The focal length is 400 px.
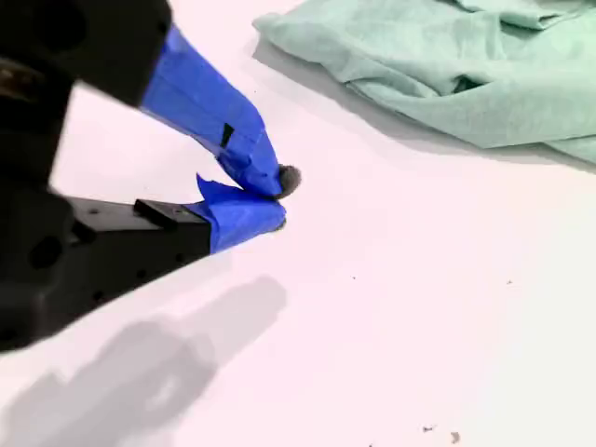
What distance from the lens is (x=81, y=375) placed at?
0.154 meters

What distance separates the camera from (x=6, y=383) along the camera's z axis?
0.505ft
